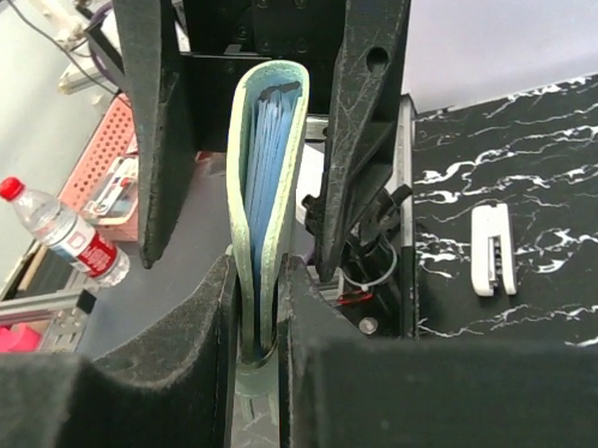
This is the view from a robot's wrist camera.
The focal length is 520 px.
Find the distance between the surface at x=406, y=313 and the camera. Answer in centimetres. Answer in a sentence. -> Along the camera's viewing axis, the surface at x=406, y=313 is 55.6 centimetres out.
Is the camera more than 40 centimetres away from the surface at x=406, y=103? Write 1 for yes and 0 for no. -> 1
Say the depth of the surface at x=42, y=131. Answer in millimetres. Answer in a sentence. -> Looking through the camera, the surface at x=42, y=131 is about 2617 millimetres away.
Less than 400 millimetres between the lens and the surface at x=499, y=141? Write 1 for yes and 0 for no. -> 0
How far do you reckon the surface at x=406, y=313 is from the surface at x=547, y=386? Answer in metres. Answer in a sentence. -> The surface at x=406, y=313 and the surface at x=547, y=386 are 0.539 metres apart.
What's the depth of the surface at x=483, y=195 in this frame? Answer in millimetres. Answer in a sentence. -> The distance between the lens and the surface at x=483, y=195 is 614 millimetres.
